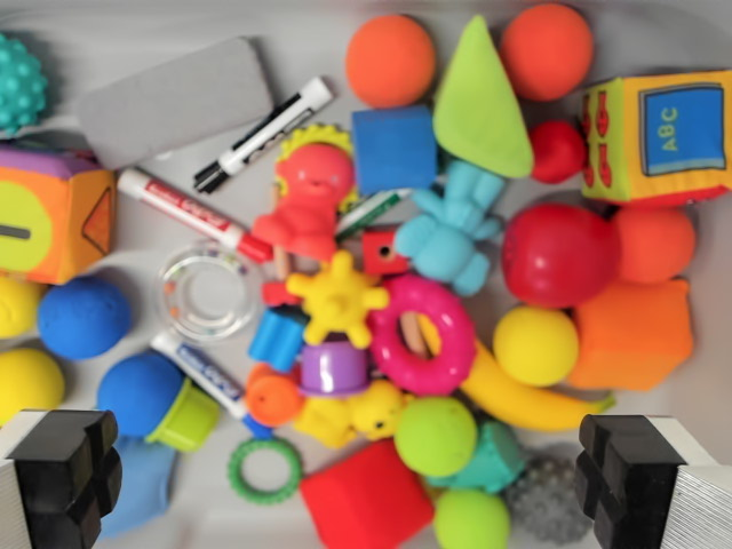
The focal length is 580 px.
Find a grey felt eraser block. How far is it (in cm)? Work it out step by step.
Position in the image: (209, 92)
Edge pixels: (86, 136), (262, 72)
Span in the image = sqrt((262 - 86)^2 + (136 - 72)^2) = 187 px
Actual span ≈ 12.9 cm
Distance from the camera = focal length * actual span / span in the image = 580 * 12.9 / 187 = 40.0 cm
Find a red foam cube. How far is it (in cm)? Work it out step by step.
Position in the image: (382, 260)
Edge pixels: (386, 230), (386, 273)
Span in the image = 273 - 230 = 43 px
Actual span ≈ 3.2 cm
Distance from the camera = focal length * actual span / span in the image = 580 * 3.2 / 43 = 43.2 cm
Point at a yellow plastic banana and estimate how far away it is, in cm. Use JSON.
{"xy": [524, 406], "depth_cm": 45.4}
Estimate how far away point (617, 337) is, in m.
0.43
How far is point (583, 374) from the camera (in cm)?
44.6
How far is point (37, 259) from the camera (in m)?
0.37
